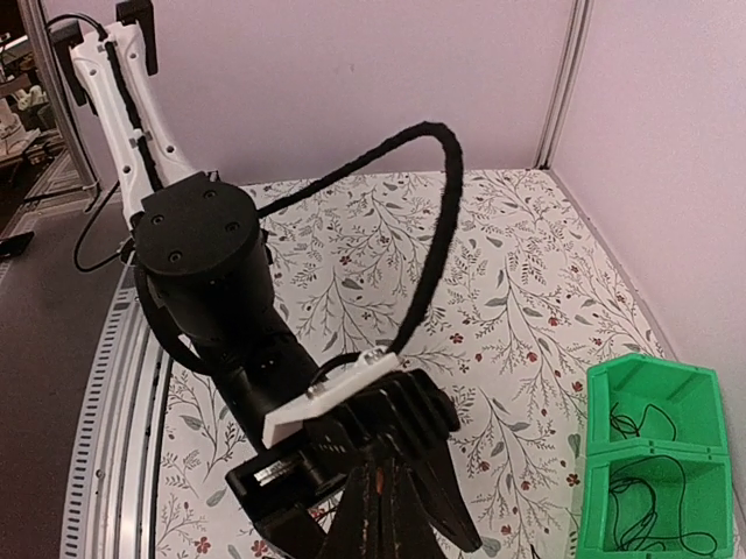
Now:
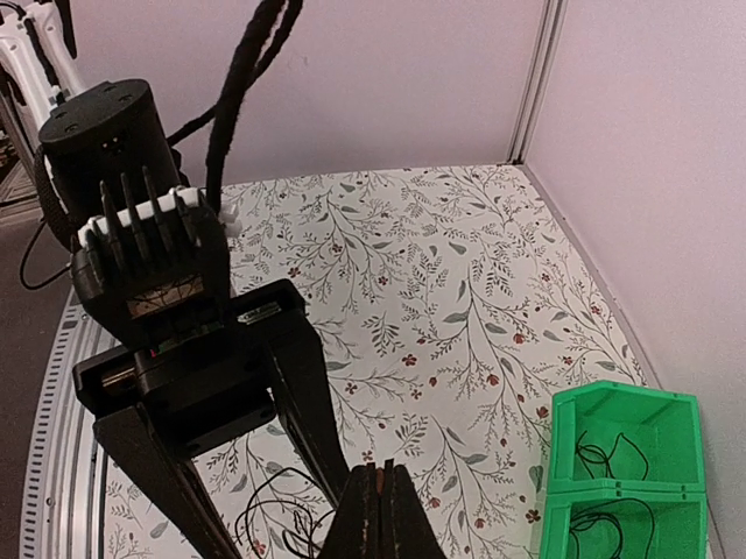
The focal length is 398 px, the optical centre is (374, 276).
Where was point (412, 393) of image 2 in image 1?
[460, 367]
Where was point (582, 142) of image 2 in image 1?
[605, 147]
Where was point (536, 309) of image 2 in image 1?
[567, 296]
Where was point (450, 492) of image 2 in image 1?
[498, 456]
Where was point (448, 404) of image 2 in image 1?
[493, 378]
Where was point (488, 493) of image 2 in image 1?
[533, 457]
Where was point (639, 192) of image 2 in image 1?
[658, 190]
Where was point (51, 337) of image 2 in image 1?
[103, 316]
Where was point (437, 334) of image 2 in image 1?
[480, 316]
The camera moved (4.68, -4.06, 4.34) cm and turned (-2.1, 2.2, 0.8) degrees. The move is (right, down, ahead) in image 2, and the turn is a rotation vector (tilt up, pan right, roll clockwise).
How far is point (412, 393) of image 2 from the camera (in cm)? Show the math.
In image 1: (460, 367)
Lens distortion: small
Corrected for the turn = (460, 367) rotated by (2.1, -2.2, -0.8) degrees = (445, 350)
Parallax in y = 350 - 393 = -43 px
Pixels from centre = 350 - 276 = 74 px
Depth = (focal length × move down - pixels from centre × move ahead) / parallax = (398 × (-4.06) - 74 × 4.34) / (-43) = (-1615.88 - 321.16) / (-43) = -1937.04 / (-43) = 45.0 cm
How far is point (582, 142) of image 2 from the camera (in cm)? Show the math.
In image 1: (605, 147)
Lens distortion: too large to triangulate
Estimated depth ≈ 59.4 cm
